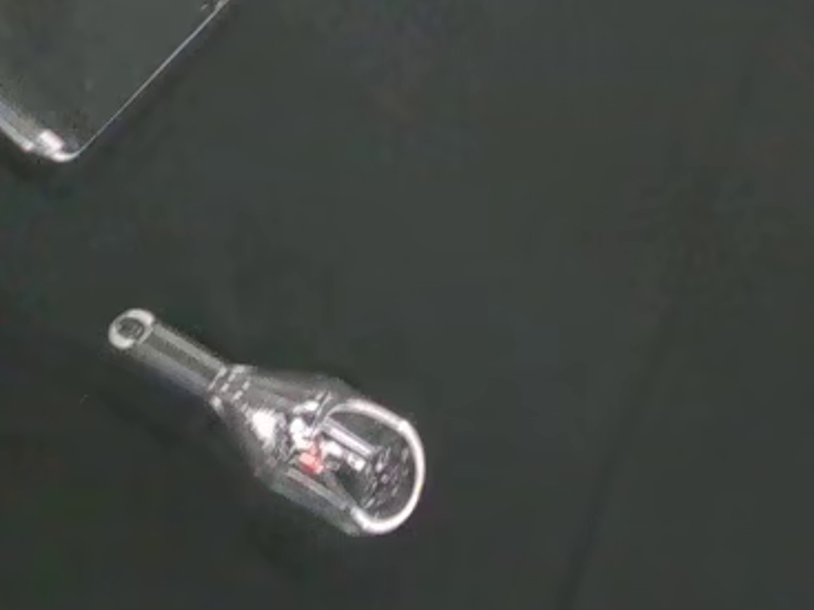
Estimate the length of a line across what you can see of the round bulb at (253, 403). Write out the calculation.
Actual size ≈ 11.2 cm
Edges: (113, 320), (417, 502)
Size in pixels = √((417 − 113)² + (502 − 320)²) = 354 px
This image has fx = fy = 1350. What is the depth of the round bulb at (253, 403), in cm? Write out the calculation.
Distance = focal length × actual size ÷ size in pixels = 1350 × 11.2 ÷ 354 = 42.7 cm
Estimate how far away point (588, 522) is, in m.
0.467
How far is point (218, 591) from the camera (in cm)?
39.7
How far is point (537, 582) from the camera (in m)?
0.450
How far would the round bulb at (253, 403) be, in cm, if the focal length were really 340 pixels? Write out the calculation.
Distance = focal length × actual size ÷ size in pixels = 340 × 11.2 ÷ 354 = 10.8 cm
